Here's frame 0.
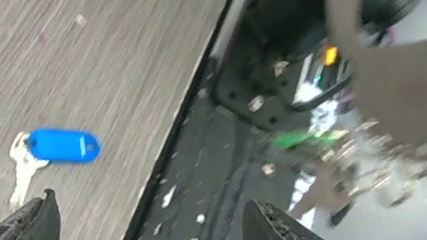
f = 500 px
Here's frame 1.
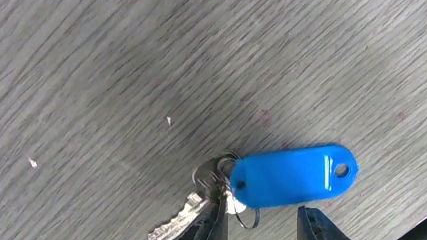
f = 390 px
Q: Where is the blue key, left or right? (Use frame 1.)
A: right
